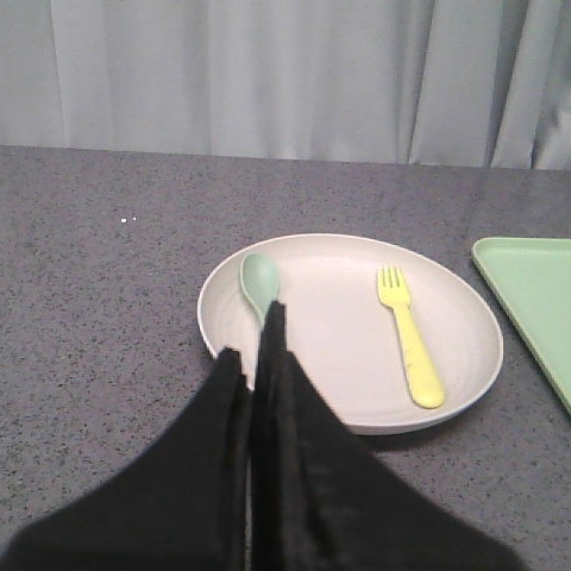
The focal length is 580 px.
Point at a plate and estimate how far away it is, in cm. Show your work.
Pixel: (342, 332)
Opposite edges: (217, 267), (488, 388)
Apparent span = √((488 - 217)² + (388 - 267)²) = 297 px
Physical span ≈ 22.0 cm
Depth = focal length × physical span / apparent span = 580 × 22.0 / 297 = 43.0 cm
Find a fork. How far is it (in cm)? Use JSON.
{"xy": [426, 391], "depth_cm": 40.2}
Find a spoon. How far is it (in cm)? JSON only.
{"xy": [259, 280], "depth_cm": 48.6}
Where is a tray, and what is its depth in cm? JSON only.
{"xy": [569, 294], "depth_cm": 52.2}
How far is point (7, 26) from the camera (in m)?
0.661
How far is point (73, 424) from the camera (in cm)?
37.4
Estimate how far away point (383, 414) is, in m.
0.394
